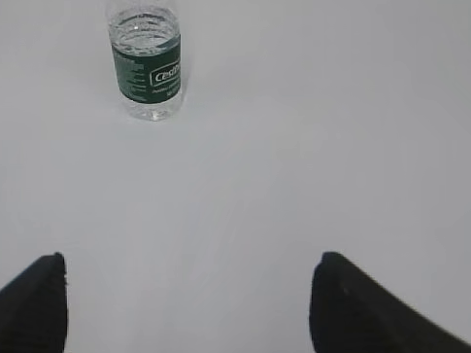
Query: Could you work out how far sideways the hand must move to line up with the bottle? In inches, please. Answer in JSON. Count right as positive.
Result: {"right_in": -1.1}
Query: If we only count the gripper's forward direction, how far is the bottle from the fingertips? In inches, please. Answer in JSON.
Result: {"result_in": 11.8}
